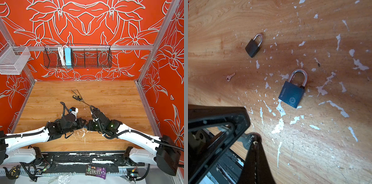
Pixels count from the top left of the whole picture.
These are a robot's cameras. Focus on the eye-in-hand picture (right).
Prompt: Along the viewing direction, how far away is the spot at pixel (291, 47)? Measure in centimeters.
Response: I'd say 20.9 centimeters.

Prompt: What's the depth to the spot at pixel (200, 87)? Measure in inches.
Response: Depth: 13.9 inches.

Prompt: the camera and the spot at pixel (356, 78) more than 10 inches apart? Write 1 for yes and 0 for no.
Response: 0

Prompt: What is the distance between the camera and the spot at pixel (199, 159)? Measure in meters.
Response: The camera is 0.075 meters from the spot at pixel (199, 159).

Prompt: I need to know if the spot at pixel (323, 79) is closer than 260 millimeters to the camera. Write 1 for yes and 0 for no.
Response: 1

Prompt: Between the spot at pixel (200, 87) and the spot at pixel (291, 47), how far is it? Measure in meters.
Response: roughly 0.372 meters

